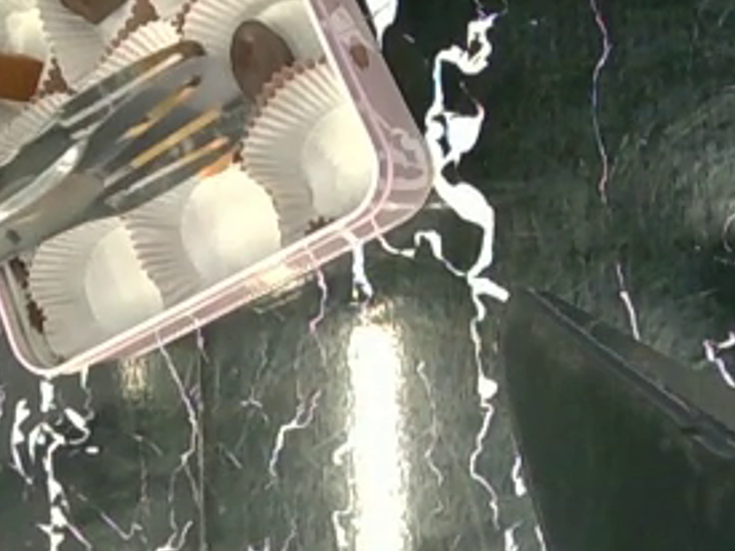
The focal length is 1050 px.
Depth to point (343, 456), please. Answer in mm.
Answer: 438
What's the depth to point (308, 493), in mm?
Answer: 445
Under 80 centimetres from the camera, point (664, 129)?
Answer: yes
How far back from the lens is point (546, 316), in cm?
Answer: 13.7
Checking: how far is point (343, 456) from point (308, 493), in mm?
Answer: 23
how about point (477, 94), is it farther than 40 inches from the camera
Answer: no
